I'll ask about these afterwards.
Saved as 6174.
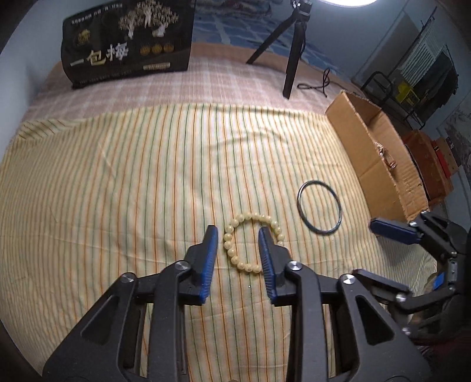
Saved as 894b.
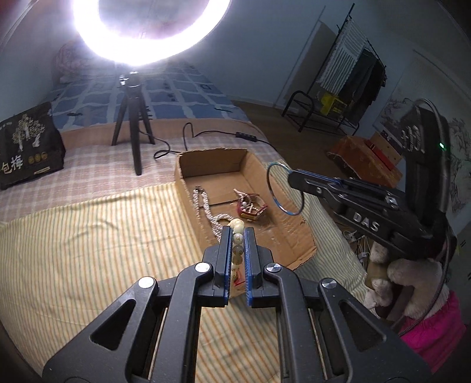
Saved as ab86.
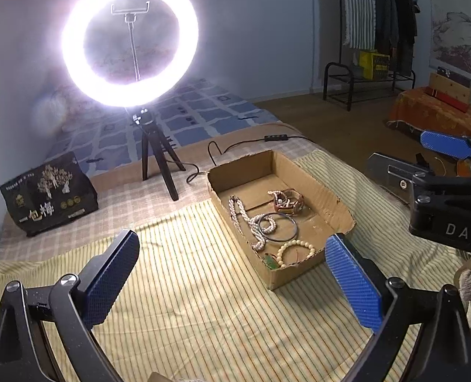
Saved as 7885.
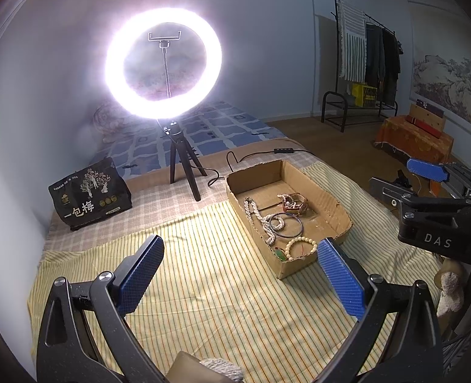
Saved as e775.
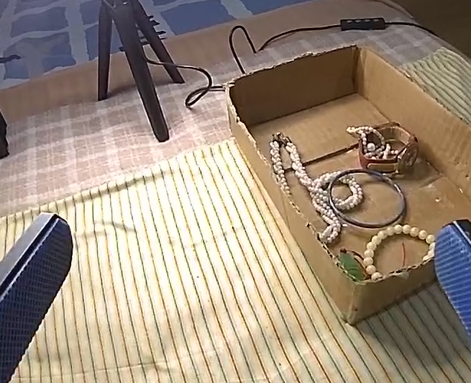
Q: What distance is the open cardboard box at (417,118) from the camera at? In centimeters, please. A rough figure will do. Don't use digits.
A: forty-one centimetres
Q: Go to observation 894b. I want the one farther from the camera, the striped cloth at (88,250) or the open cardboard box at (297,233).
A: the open cardboard box
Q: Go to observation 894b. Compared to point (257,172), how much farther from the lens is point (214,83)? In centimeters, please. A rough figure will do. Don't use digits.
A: one hundred sixteen centimetres
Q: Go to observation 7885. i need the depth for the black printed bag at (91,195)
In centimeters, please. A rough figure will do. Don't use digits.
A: forty centimetres
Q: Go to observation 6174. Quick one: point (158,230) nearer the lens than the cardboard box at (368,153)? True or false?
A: true
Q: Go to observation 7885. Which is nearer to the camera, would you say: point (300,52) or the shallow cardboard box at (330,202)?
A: the shallow cardboard box at (330,202)
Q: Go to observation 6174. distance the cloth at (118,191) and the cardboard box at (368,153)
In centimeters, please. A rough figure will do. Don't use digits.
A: thirty-three centimetres
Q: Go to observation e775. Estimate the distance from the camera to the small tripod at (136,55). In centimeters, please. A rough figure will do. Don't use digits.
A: forty-five centimetres
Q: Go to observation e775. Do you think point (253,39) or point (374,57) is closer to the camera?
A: point (374,57)
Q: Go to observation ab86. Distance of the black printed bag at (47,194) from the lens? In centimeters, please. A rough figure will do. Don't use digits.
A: thirty-nine centimetres
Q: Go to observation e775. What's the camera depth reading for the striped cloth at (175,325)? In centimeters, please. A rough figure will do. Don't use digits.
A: thirty-three centimetres
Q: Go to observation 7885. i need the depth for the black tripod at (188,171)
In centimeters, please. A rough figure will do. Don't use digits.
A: forty-seven centimetres
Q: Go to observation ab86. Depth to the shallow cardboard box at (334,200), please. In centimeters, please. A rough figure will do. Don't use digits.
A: thirty-eight centimetres
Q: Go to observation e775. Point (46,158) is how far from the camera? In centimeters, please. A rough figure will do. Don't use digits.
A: forty-eight centimetres
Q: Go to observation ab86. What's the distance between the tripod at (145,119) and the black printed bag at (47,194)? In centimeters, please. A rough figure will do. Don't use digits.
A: twenty-nine centimetres
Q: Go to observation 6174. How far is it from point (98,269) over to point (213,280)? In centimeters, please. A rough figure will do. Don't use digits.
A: eleven centimetres
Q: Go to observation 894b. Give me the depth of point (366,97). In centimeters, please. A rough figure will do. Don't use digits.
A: one hundred sixty-five centimetres
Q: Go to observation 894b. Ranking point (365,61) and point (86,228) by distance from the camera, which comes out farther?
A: point (365,61)
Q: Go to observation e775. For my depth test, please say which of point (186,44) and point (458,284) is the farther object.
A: point (186,44)
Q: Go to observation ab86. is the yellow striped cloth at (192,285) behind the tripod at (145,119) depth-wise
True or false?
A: false
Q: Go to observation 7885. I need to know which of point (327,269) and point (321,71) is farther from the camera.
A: point (321,71)
